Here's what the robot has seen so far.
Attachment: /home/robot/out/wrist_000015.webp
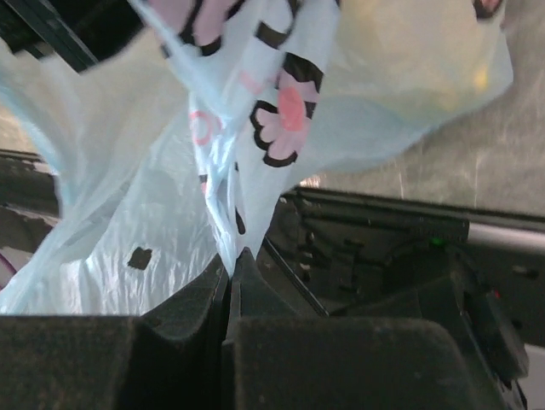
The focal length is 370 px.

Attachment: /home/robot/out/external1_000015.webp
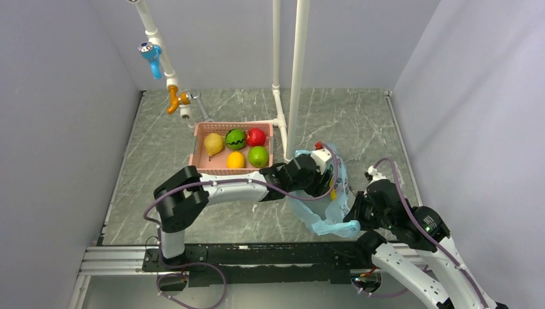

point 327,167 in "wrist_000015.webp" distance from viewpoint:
280 mm
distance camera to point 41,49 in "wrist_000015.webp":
139 mm
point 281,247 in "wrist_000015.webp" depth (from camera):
314 mm
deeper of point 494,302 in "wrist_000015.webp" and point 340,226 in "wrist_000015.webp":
point 340,226 in "wrist_000015.webp"
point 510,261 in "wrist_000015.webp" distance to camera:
258 mm
